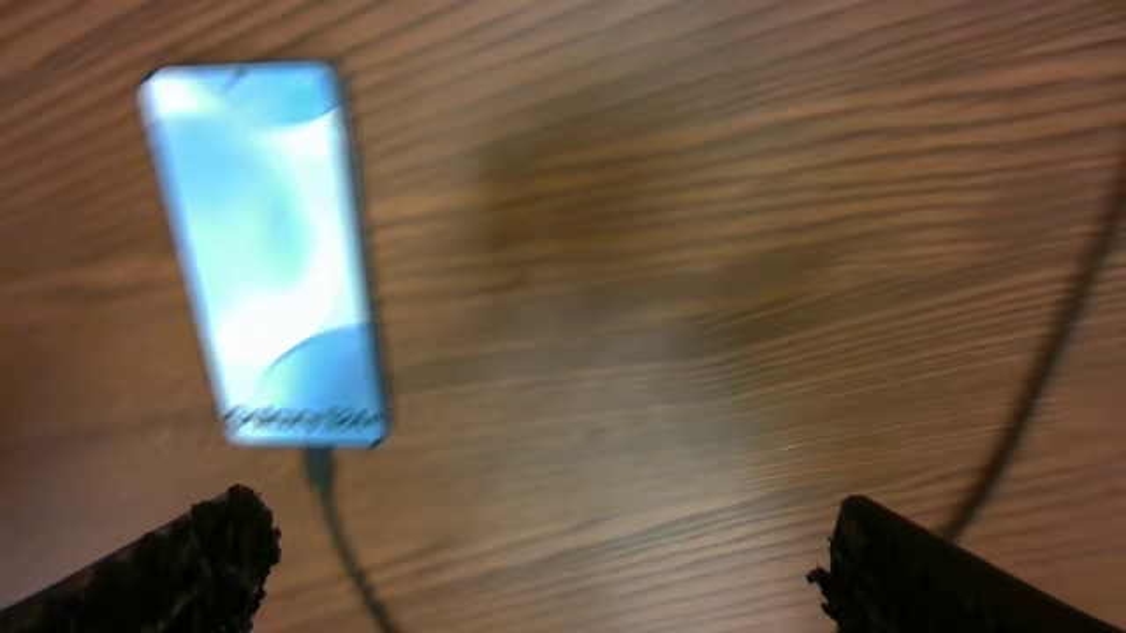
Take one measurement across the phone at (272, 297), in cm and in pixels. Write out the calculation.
Actual span ≈ 15.6 cm
Edges: (234, 63), (297, 443)
Span in the image = sqrt((297 - 234)^2 + (443 - 63)^2) = 385 px
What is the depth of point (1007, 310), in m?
0.22
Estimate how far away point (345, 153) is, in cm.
21.3
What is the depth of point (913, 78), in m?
0.20
